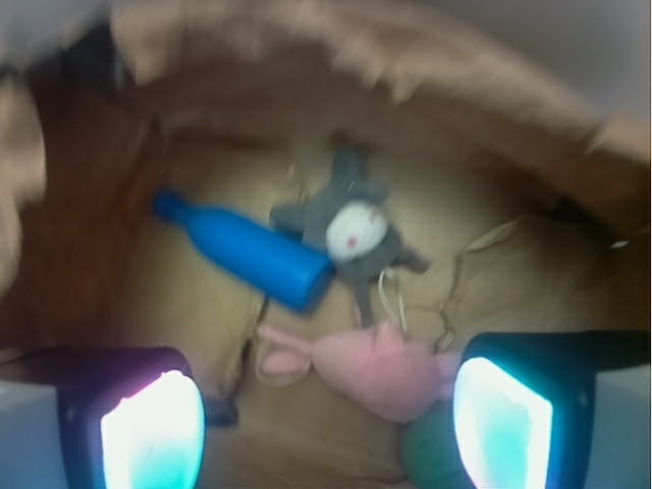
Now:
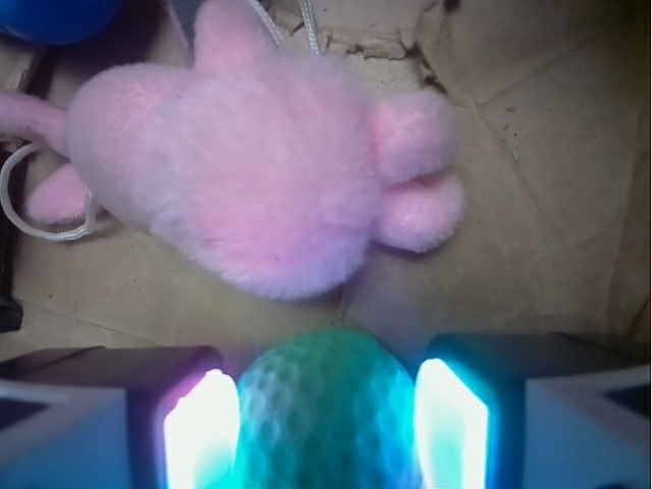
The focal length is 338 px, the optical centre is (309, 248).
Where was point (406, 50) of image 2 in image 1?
[438, 311]
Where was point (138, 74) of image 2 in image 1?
[349, 342]
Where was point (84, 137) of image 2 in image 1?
[326, 362]
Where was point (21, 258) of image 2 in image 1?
[243, 389]
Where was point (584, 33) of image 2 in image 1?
[515, 307]
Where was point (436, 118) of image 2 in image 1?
[451, 362]
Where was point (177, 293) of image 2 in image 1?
[331, 412]
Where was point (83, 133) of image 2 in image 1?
[326, 360]
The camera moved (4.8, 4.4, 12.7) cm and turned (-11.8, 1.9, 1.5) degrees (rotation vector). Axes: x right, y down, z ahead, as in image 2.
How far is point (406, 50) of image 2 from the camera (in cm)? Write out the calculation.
Match in image 1: (438, 311)
Lens distortion: too large to triangulate
Depth by eye ≈ 8.4 cm
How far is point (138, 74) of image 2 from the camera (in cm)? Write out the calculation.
Match in image 1: (349, 342)
Lens distortion: too large to triangulate
Depth by eye ≈ 6.0 cm
